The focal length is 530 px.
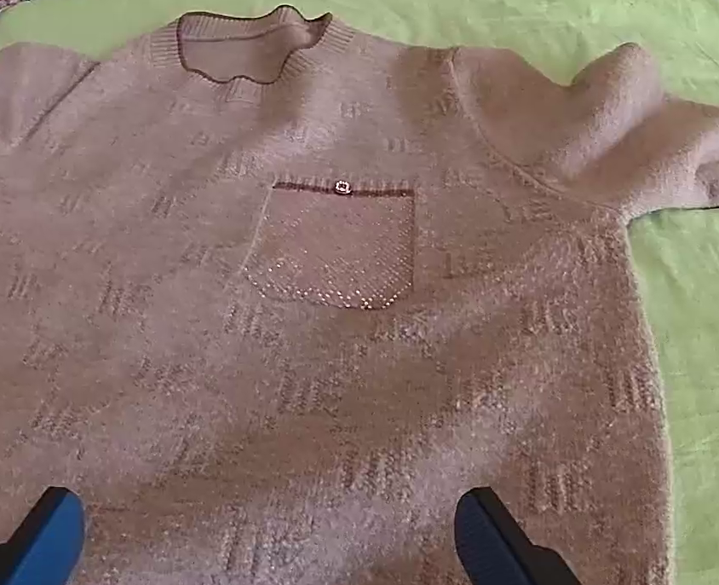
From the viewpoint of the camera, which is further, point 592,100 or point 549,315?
point 592,100

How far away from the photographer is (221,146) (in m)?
0.301

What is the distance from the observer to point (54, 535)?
0.080 meters

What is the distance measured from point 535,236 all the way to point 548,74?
187mm

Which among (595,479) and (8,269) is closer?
(595,479)

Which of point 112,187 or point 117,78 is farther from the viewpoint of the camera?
point 117,78

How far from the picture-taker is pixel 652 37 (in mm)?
373

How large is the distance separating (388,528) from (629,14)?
0.471 m

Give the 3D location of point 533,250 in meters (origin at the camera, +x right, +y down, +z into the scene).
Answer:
(0.079, -0.020, 0.229)

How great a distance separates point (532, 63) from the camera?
1.179 ft

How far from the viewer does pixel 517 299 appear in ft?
0.699

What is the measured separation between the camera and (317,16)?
0.405m

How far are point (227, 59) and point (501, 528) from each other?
14.90 inches

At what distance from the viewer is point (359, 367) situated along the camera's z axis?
0.204 metres

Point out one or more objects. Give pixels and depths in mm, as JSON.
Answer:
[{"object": "sparkly chest pocket", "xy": [335, 246], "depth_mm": 247}, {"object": "beige knitted sweater", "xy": [237, 344], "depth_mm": 214}]

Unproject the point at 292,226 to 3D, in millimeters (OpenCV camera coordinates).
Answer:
(-32, -32, 256)

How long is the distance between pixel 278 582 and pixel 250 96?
0.301 meters

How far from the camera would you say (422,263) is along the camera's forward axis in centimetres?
23.8
